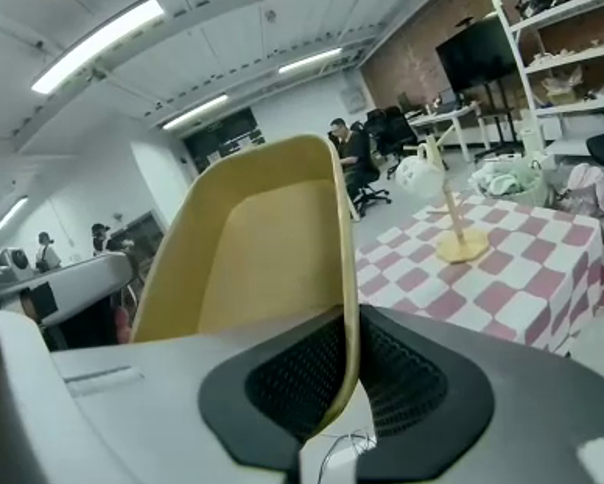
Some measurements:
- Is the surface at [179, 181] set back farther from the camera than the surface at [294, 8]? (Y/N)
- Y.
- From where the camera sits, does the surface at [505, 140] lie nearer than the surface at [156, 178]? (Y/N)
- Y.
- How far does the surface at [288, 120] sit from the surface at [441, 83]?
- Roughly 337 cm.
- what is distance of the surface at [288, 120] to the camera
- Roughly 496 cm.
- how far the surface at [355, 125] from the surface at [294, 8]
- Roughly 186 cm.
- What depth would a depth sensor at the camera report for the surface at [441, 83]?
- Roughly 285 cm.
